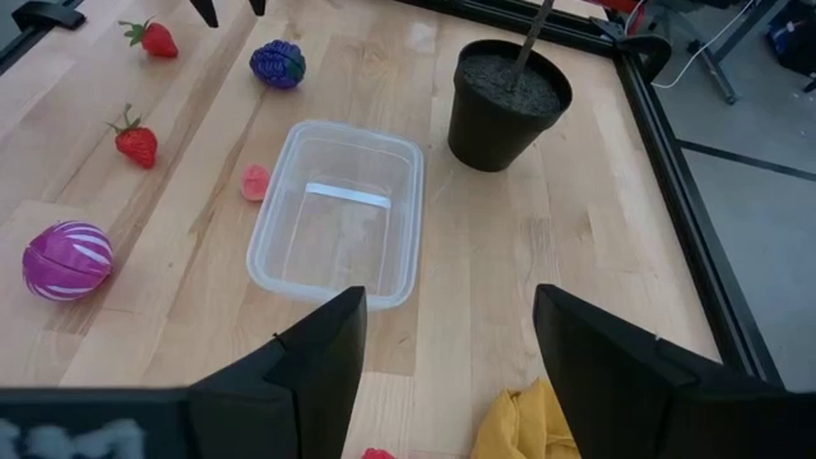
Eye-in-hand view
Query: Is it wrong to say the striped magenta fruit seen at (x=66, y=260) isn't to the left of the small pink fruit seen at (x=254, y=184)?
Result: yes
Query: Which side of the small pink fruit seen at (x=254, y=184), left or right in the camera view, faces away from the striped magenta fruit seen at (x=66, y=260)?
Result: right
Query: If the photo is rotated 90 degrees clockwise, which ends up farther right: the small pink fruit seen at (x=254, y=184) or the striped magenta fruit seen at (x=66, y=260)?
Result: the small pink fruit
